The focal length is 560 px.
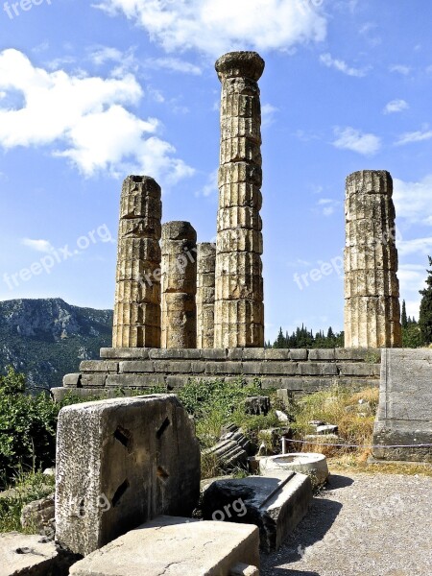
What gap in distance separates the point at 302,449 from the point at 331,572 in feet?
12.1

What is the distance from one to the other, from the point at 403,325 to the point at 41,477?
49.0 meters

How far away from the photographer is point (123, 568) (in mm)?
3283

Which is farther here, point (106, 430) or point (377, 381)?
point (377, 381)

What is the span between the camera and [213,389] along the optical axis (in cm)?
1224

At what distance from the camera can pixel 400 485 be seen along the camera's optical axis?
614 centimetres

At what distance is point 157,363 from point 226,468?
26.1 ft

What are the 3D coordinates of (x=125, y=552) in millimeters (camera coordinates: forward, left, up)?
(3537, 575, -1677)

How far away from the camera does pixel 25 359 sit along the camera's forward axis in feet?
234

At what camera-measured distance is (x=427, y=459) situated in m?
6.88

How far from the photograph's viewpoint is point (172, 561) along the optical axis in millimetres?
3324

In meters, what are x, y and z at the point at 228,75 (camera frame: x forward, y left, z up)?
(15.64, -0.36, 5.96)

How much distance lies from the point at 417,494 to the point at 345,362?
6.96 meters

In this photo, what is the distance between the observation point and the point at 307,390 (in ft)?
40.7

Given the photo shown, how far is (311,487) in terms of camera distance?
577cm

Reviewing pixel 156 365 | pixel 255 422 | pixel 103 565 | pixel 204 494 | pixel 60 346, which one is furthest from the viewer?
pixel 60 346

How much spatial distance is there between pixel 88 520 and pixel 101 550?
0.41 metres

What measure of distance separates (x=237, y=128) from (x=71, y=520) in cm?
1308

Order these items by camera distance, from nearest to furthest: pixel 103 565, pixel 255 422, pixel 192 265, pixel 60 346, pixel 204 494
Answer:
pixel 103 565
pixel 204 494
pixel 255 422
pixel 192 265
pixel 60 346

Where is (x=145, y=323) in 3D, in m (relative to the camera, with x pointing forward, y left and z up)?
(16.41, 2.08, -1.03)

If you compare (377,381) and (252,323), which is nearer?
(377,381)

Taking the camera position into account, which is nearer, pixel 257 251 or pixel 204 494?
pixel 204 494

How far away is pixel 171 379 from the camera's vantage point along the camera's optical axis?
13.9 m
